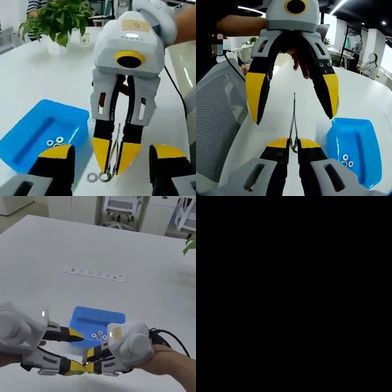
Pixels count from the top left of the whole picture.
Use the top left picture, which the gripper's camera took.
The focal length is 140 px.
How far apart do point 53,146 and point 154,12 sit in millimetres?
273

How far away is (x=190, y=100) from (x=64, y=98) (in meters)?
0.373

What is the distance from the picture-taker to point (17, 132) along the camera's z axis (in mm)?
231

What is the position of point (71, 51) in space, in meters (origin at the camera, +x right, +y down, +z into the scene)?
(-0.158, -0.268, 0.760)

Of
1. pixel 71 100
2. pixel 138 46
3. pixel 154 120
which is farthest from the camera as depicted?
pixel 71 100

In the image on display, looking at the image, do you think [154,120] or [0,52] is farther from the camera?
[0,52]

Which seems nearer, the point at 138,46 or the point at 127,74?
the point at 138,46

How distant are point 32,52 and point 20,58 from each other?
95mm

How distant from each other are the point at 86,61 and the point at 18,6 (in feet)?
9.758

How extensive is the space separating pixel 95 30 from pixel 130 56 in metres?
1.464

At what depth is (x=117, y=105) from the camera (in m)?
0.358

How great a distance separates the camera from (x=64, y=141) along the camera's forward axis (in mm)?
265

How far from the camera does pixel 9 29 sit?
76.11 inches

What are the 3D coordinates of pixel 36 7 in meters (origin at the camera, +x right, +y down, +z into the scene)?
(-0.686, -0.931, 1.118)

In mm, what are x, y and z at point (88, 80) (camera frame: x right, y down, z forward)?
(-33, -61, 472)

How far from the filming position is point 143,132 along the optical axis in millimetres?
277

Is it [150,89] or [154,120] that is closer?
[150,89]

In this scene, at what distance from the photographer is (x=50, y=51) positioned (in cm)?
72.4

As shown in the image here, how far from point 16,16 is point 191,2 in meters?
6.486

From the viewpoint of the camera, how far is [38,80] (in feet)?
1.584

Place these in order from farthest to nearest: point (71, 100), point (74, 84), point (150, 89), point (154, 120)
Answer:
point (74, 84), point (71, 100), point (154, 120), point (150, 89)

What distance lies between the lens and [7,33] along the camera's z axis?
1.961m

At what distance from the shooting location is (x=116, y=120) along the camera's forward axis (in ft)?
1.030
